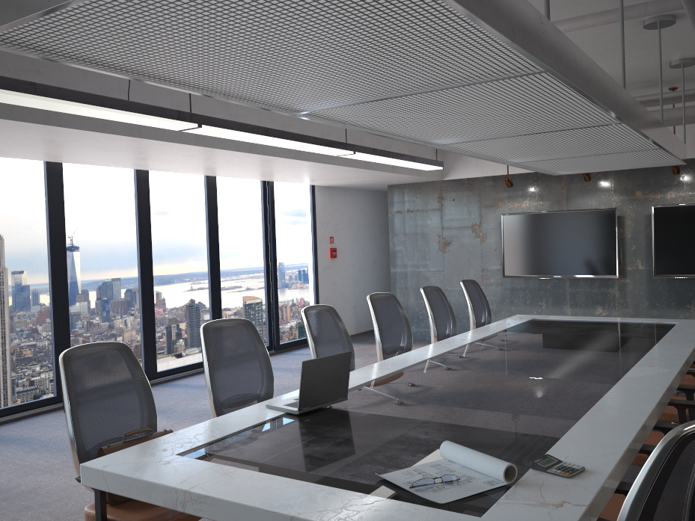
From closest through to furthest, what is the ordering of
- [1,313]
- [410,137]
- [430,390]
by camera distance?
[430,390]
[410,137]
[1,313]

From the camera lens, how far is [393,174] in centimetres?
924

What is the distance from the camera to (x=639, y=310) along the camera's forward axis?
896 centimetres

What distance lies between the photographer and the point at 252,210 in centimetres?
957

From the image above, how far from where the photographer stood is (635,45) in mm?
6140

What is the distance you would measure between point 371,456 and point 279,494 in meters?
0.51

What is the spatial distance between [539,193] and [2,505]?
774cm

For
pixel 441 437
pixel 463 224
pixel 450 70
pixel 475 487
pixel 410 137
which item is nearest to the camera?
pixel 475 487

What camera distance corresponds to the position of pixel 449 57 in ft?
8.28

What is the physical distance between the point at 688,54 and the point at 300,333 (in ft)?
21.2

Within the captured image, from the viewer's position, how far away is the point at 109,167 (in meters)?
7.52

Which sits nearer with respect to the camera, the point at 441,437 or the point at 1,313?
the point at 441,437

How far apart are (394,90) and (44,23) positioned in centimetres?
155

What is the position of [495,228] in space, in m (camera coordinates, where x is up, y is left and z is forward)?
(0.49, -2.23, 10.00)

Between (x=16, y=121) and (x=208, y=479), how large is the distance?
326 cm

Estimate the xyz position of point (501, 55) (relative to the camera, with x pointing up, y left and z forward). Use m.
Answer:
(0.78, -0.59, 2.53)

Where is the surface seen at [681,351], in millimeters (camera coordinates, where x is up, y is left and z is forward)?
(-653, -2391, 4751)

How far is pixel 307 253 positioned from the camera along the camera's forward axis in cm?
1058

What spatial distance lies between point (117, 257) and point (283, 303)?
9.93 feet

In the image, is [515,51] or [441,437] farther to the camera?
[441,437]

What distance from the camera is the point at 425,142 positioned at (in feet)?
15.5

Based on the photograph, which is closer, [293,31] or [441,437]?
[293,31]

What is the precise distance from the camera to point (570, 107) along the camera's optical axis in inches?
142
